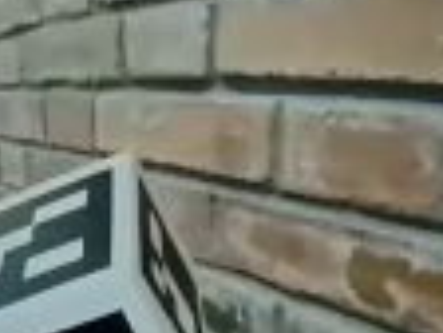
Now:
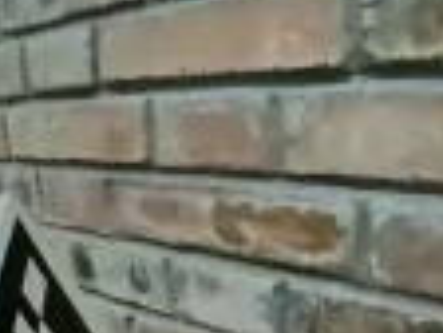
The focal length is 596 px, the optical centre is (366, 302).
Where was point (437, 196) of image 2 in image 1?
out of view
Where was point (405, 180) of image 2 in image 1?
out of view
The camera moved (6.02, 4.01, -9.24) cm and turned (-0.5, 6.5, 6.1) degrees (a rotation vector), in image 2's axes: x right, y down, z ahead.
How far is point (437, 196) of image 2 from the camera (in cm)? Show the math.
In image 1: out of view, so can't triangulate
Estimated depth ≈ 30.4 cm
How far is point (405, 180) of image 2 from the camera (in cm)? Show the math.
In image 1: out of view, so can't triangulate
Estimated depth ≈ 31.2 cm
